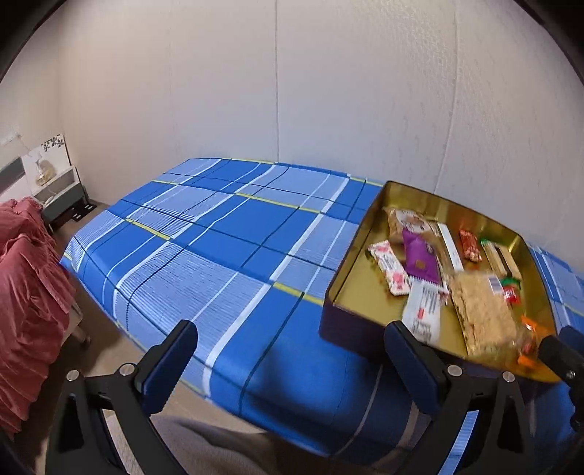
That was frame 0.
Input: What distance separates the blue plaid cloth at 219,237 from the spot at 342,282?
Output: ~6.8 inches
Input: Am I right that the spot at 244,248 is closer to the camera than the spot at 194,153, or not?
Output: yes
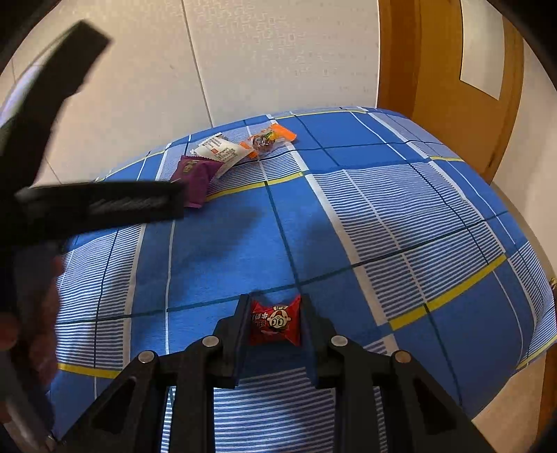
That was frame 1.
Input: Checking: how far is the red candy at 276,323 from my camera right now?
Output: ~4.0 inches
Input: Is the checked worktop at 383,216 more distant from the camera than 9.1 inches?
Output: no
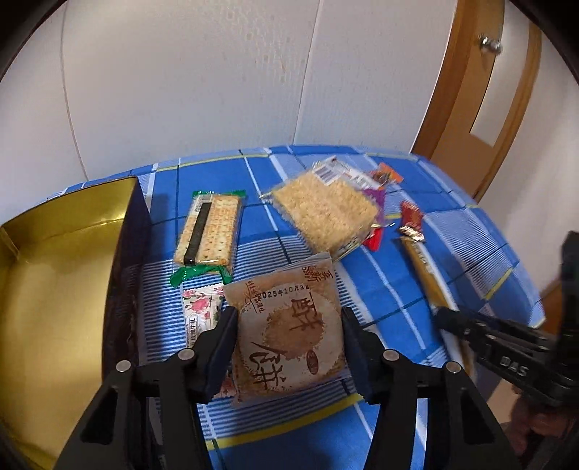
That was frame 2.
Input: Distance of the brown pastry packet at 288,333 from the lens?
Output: ~4.0 inches
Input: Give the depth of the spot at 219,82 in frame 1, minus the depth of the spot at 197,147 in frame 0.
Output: -12.8 inches
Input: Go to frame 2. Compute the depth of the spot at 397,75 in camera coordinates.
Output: ~12.3 inches
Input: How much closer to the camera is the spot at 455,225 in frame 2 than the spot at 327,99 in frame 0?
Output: 4.5 inches
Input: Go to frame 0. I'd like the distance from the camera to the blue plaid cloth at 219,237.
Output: ~11.6 inches
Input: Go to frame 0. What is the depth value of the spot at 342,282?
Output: ~9.0 inches
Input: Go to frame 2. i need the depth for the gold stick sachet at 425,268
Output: ~7.3 inches
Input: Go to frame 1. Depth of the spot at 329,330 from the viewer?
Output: ~3.4 inches
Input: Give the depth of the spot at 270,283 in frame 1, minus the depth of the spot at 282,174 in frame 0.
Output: -12.5 inches
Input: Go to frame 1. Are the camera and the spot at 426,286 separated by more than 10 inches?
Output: no
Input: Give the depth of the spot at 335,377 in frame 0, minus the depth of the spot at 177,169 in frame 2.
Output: -4.1 inches
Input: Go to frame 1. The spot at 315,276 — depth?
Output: ~5.4 inches
